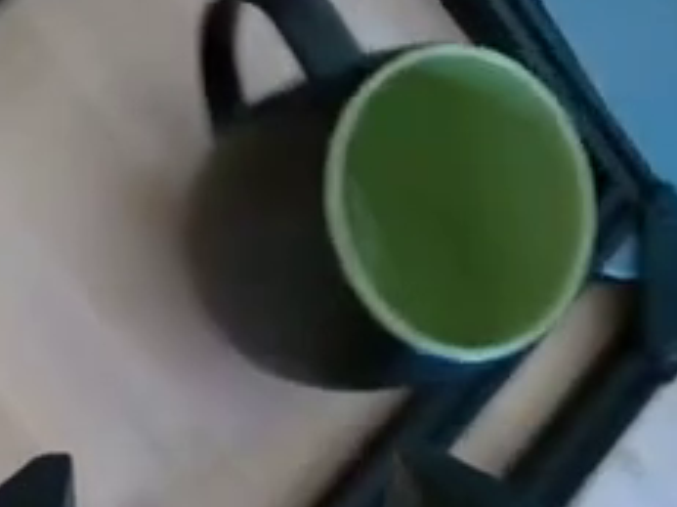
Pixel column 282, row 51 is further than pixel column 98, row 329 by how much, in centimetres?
5.4 centimeters

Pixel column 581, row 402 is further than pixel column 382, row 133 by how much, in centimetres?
10.1 centimeters

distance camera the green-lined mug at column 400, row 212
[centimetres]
31.1 centimeters

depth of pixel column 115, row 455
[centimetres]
30.8 centimeters

